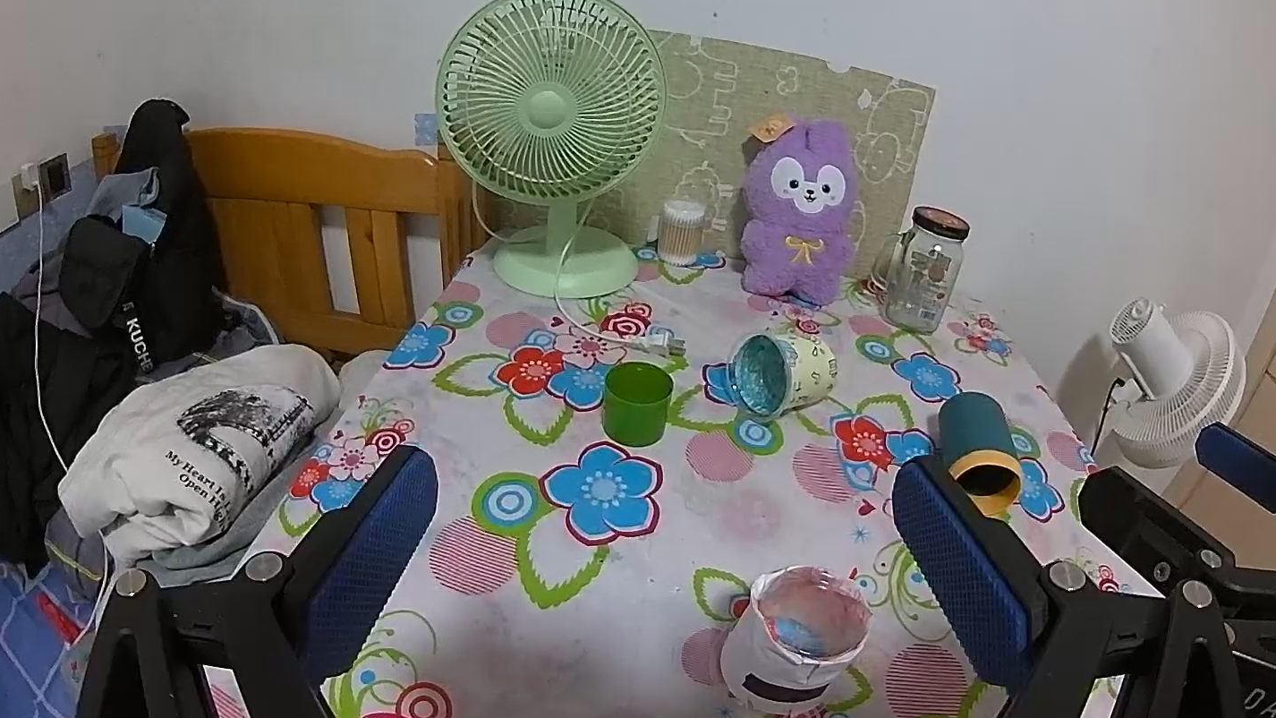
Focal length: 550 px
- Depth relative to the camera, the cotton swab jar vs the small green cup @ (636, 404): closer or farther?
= farther
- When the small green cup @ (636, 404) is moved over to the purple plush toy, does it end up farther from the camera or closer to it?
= farther
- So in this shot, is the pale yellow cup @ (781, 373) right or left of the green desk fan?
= right
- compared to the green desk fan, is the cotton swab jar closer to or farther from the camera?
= farther
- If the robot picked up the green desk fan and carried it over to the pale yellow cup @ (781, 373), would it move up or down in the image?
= down
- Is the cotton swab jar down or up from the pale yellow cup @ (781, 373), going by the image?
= up
